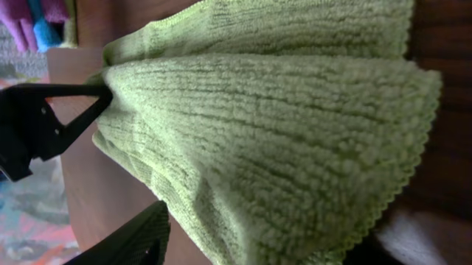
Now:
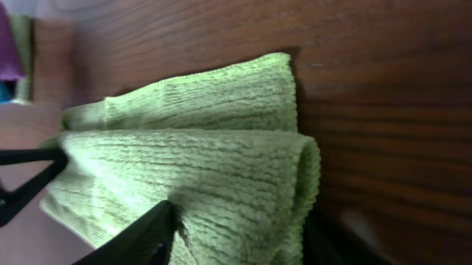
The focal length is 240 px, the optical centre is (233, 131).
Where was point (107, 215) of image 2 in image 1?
[148, 151]
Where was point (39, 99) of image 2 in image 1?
[84, 42]
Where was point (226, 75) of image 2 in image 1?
out of view
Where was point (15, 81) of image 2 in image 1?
[61, 23]
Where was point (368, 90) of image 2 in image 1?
out of view
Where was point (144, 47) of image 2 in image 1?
out of view
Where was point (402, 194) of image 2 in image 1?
out of view
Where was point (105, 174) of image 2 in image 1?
[148, 107]
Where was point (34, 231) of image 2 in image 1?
[91, 168]
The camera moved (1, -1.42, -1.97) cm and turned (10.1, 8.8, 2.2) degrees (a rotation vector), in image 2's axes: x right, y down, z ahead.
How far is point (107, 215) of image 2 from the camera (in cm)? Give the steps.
Same point in image 1: (148, 151)
Lens distortion: small
With the camera's turn undone = (148, 151) rotated by (-10.1, -8.8, -2.2) degrees = (102, 202)
Shift in y = 202 − 215 = -13 px
Pixels from centre = 202 − 131 = 71 px
Depth = (focal length × move down − pixels from centre × move ahead) ÷ shift = (240 × (-1.42) − 71 × (-1.97)) ÷ (-13) = (-340.8 − (-139.87)) ÷ (-13) = -200.93 ÷ (-13) = 15.5 cm
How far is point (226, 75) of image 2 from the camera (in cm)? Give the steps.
Same point in image 1: out of view, so can't triangulate
Estimated depth ≈ 11.4 cm
